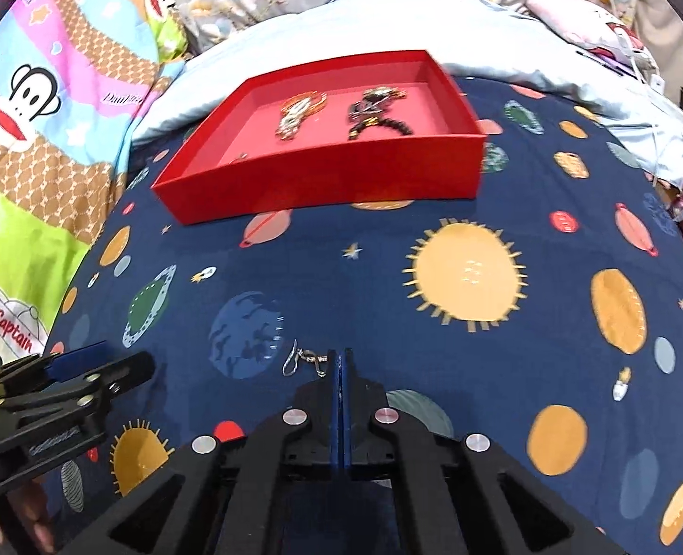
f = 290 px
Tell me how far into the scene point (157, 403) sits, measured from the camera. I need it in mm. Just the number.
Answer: 146
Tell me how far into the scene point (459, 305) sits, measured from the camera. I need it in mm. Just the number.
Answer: 144
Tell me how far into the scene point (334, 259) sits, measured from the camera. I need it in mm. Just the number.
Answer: 176
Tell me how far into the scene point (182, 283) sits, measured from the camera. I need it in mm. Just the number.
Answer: 194
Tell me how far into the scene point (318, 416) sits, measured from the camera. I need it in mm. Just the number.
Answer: 80
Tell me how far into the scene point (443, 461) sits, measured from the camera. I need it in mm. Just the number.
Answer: 62
